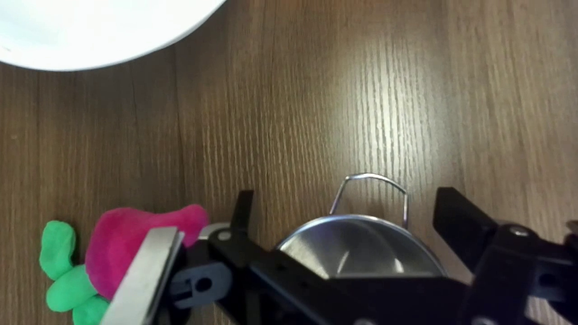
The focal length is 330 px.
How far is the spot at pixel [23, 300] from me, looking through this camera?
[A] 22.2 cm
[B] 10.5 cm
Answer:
A
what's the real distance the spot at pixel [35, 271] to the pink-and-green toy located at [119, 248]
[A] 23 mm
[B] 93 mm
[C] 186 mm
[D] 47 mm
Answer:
B
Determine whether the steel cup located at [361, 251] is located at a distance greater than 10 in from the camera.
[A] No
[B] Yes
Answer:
A
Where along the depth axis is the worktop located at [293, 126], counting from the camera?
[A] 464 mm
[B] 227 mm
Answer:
B
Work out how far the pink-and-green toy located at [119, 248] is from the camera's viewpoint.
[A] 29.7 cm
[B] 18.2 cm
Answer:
B
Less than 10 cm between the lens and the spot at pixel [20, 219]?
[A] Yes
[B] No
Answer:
B
